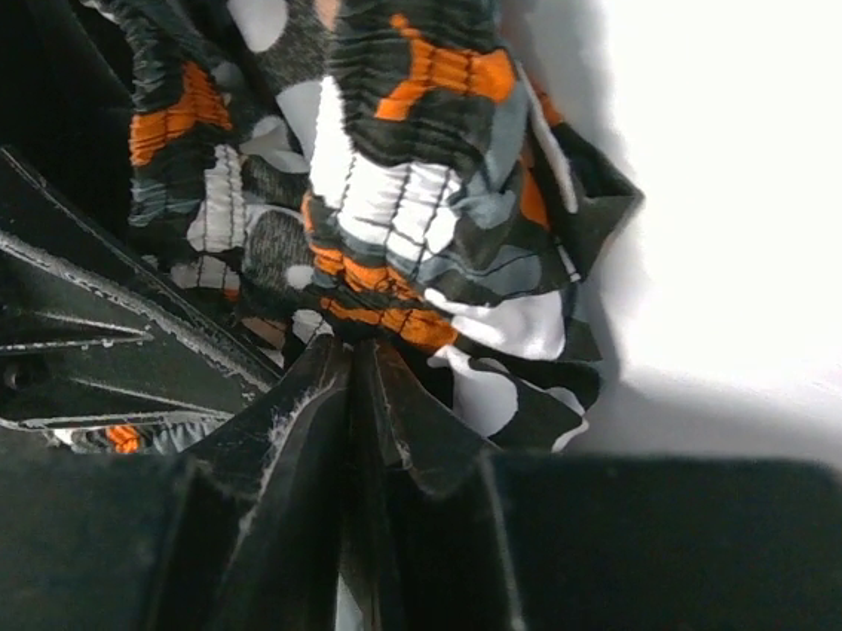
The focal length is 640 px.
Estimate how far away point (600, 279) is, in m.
0.12
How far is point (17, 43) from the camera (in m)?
0.15
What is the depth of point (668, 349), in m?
0.11
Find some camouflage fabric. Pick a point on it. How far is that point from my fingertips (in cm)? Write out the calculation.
Where the fingertips would meet: at (349, 350), depth ≈ 14.9 cm
Camouflage fabric: at (376, 196), depth ≈ 11.2 cm
Ahead = object depth - fingertip depth = 11.2 - 14.9 = -3.7 cm
Right of the fingertips ≈ 0.5 cm
Down from the fingertips ≈ -3.1 cm
Total distance = sqrt(ahead^2 + right^2 + down^2) = sqrt((-3.7)^2 + 0.5^2 + (-3.1)^2) = 4.9 cm
